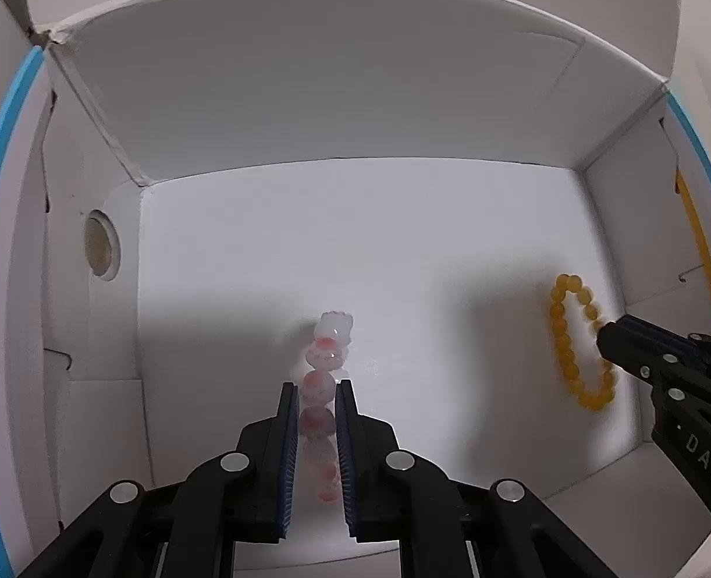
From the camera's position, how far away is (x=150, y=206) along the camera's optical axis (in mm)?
178

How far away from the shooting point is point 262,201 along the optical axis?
0.622 feet

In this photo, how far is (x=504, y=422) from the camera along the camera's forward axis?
17.8 cm

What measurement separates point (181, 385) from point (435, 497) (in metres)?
0.141

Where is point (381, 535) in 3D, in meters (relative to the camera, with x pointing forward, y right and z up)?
(0.061, 0.007, -0.050)

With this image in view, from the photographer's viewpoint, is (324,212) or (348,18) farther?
(324,212)

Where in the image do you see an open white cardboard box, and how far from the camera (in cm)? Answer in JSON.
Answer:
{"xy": [352, 102], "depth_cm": 16.1}

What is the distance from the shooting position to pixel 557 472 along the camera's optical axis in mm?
175

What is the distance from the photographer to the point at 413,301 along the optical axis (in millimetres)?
188

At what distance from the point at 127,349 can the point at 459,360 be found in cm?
17.0

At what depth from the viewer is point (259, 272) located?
0.587ft

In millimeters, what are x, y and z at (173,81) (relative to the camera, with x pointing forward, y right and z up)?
(120, -74, 91)

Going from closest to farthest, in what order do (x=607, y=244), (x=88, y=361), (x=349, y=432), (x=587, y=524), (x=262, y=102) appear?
1. (x=349, y=432)
2. (x=88, y=361)
3. (x=262, y=102)
4. (x=587, y=524)
5. (x=607, y=244)

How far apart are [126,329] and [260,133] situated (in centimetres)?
12.1

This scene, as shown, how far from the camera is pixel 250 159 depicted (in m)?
0.188

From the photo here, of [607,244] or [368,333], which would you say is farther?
[607,244]

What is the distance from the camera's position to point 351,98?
0.158m

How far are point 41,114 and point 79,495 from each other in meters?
0.135
